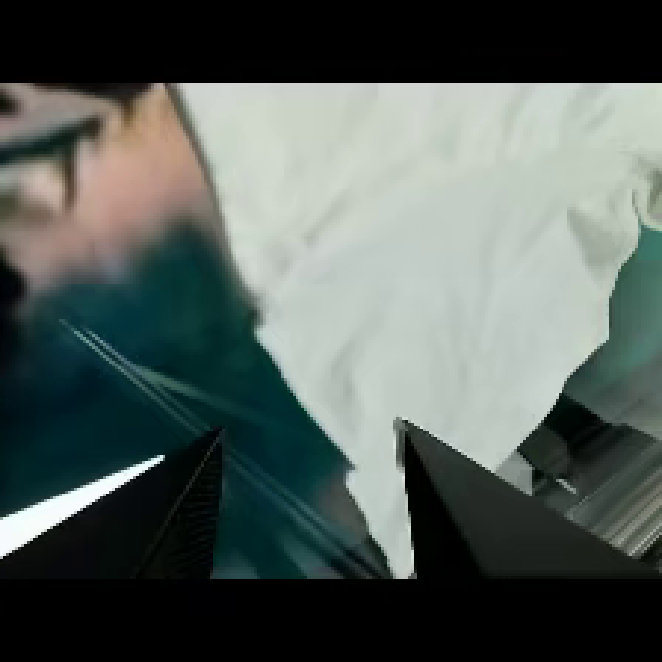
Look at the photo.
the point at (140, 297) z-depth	0.212 m
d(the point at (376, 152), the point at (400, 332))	0.077 m
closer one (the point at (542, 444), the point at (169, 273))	the point at (169, 273)
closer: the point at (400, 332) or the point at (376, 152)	the point at (376, 152)
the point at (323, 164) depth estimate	0.234 m
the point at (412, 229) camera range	0.271 m
